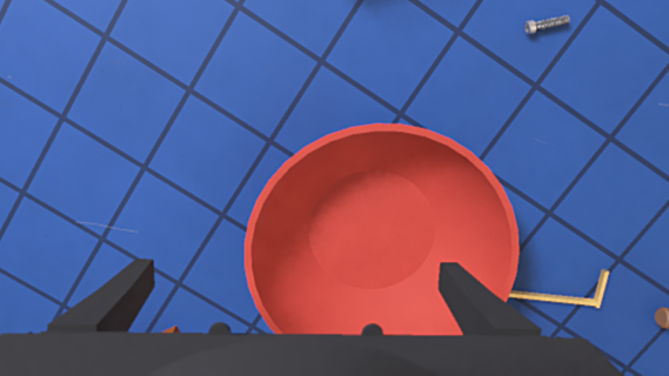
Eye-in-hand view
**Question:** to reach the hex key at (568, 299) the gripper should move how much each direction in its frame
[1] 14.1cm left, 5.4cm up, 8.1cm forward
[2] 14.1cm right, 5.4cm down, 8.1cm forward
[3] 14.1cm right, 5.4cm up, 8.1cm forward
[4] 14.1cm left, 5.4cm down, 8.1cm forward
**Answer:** 2

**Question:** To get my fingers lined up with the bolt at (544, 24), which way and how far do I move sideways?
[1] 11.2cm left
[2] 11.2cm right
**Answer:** 2

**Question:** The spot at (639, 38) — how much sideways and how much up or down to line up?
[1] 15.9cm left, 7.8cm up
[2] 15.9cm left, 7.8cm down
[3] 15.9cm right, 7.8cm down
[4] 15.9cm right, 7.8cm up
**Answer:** 4

